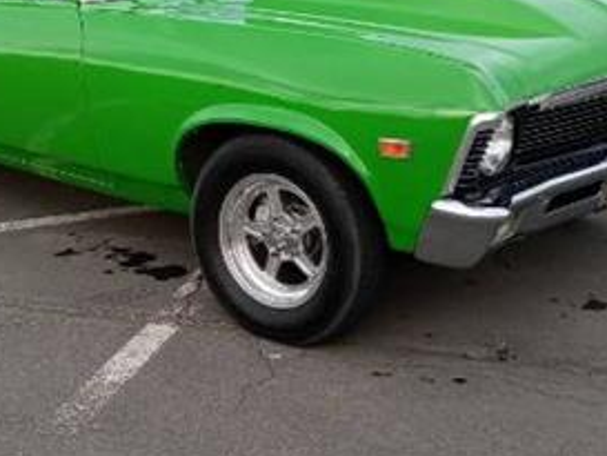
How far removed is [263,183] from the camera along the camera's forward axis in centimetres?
405

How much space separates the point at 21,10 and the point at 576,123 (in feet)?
7.43

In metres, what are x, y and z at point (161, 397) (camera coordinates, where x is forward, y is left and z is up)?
(3.73, 0.48, -0.57)

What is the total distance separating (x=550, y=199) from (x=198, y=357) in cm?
133

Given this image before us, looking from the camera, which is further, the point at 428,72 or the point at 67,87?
the point at 67,87

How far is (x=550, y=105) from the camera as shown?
373 cm

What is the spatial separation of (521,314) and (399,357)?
633 mm

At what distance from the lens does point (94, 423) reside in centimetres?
353

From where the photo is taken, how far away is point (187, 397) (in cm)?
373

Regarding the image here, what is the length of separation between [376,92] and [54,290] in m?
1.77

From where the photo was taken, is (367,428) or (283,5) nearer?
(367,428)

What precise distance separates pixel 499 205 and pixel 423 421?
2.40 ft

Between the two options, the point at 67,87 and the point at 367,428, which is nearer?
the point at 367,428

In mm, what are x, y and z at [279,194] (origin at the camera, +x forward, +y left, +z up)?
(4088, 91, 121)

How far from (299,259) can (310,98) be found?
0.67 meters

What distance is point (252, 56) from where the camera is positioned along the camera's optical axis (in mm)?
3909

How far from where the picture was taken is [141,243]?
521 centimetres

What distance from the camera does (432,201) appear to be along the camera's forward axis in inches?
141

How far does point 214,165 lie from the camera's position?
4065mm

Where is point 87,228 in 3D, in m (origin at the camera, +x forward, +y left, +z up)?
(5.41, 1.05, 0.00)

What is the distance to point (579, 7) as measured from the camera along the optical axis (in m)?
4.29
